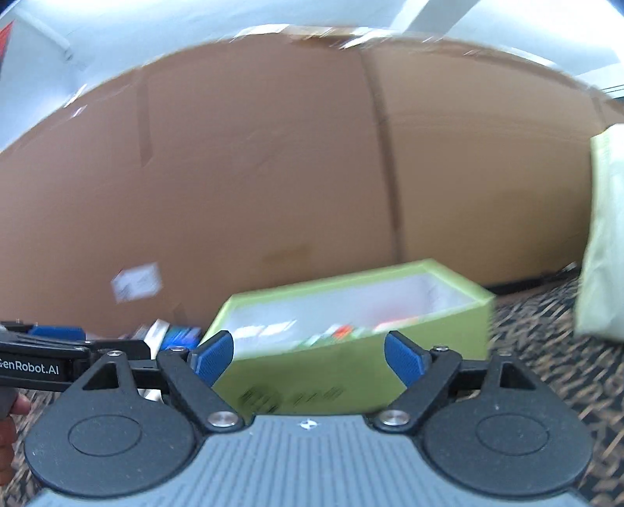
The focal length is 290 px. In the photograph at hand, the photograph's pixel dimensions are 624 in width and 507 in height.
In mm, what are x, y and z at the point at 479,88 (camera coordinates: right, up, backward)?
(296, 301, -363)

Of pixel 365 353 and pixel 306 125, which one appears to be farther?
pixel 306 125

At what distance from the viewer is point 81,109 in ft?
1.10

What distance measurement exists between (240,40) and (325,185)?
269mm

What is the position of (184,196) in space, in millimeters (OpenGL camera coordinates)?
(-174, 98, -385)

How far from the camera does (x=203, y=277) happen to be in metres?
0.41

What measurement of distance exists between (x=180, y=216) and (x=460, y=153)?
43.8cm

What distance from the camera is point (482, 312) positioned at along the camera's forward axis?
9.56 inches

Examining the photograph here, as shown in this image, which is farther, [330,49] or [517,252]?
[517,252]

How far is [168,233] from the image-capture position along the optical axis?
394 millimetres

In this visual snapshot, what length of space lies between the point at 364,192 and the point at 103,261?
0.43m

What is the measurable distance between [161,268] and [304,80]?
35.0 cm

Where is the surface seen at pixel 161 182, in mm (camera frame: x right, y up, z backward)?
(-212, 121, -378)

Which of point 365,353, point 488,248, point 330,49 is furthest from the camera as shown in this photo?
point 488,248

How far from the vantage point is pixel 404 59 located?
35.3cm

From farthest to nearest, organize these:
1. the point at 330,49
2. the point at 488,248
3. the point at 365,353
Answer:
1. the point at 488,248
2. the point at 330,49
3. the point at 365,353

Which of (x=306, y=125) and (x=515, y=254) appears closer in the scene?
(x=306, y=125)

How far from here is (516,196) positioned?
1.325 ft

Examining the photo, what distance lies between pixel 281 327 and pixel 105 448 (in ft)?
1.20

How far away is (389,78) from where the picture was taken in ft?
1.18

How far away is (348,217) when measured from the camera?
0.40 metres

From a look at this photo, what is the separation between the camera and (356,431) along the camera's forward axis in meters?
0.05

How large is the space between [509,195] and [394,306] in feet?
0.94
